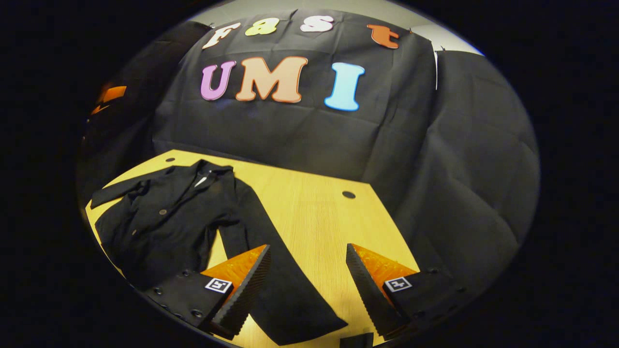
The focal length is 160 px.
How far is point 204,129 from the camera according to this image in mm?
776

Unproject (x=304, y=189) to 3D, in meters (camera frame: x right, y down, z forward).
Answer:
(-0.006, 0.002, 0.546)

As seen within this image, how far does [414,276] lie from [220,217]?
38.5 cm

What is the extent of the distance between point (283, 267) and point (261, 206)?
0.691ft

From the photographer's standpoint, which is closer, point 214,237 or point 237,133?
point 214,237

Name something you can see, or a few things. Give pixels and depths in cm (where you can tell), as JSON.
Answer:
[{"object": "garment", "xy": [164, 217]}, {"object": "light wood-grain worktop", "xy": [319, 212], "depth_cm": 43.5}]

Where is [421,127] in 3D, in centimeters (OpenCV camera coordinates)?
(59.2, -36.1, 60.8)

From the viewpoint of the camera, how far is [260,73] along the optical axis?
1.986 ft

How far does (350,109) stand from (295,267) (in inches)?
28.89

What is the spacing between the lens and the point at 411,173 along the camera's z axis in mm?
736

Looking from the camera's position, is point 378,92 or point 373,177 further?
point 373,177

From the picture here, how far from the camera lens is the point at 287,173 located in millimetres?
647

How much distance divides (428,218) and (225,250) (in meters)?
0.839

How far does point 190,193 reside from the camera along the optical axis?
0.397 metres

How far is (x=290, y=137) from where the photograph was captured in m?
0.758

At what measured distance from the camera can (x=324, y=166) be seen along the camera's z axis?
0.792 m

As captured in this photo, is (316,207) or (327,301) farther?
(316,207)

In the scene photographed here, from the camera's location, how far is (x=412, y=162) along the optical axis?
0.707 metres
